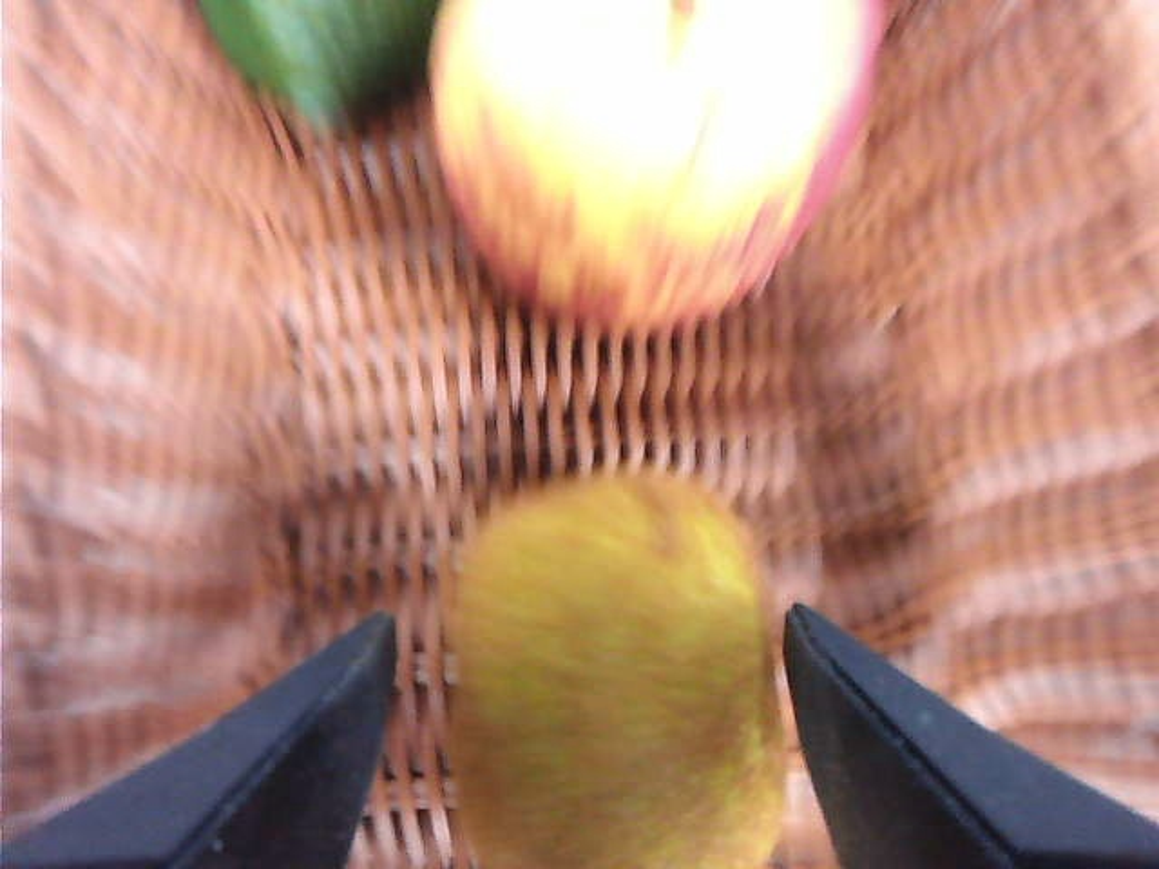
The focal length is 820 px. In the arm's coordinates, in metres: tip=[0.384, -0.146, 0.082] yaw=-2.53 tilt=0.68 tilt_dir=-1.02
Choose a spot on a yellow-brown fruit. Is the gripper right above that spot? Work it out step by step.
Yellow-brown fruit: at (616, 672)
Where the gripper would land: (600, 633)
Offset right in the picture ≈ 0.002 m
Offset up in the picture ≈ -0.006 m
Picture right, in the arm's axes = (cos(yaw), sin(yaw)) = (cos(-2.53), sin(-2.53)) = (-0.819, -0.574)
Picture up, in the arm's axes = (-sin(yaw), cos(yaw)) = (0.574, -0.819)
Move = offset right × picture right + offset up × picture up = 0.002 × (-0.819, -0.574) + (-0.006) × (0.574, -0.819) = (-0.005, 0.004) m
Goal = tip + move = (0.384, -0.146) + (-0.005, 0.004) = (0.379, -0.142) m
Length of the move = √((-0.005)² + 0.004²) = 0.006 m
Lined up (within 0.02 m)? 0.006 < 0.02, so yes
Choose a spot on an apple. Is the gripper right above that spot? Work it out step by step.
Apple: at (652, 147)
Where the gripper would land: (600, 633)
Offset right in the picture ≈ 0.007 m
Offset up in the picture ≈ 0.065 m
Picture right, in the arm's axes = (cos(yaw), sin(yaw)) = (cos(-2.53), sin(-2.53)) = (-0.819, -0.574)
Picture up, in the arm's axes = (-sin(yaw), cos(yaw)) = (0.574, -0.819)
Move = offset right × picture right + offset up × picture up = 0.007 × (-0.819, -0.574) + 0.065 × (0.574, -0.819) = (0.032, -0.057) m
Goal = tip + move = (0.384, -0.146) + (0.032, -0.057) = (0.416, -0.203) m
Length of the move = √(0.032² + (-0.057)²) = 0.065 m
Lined up (within 0.02 m)? 0.065 ≥ 0.02, so no
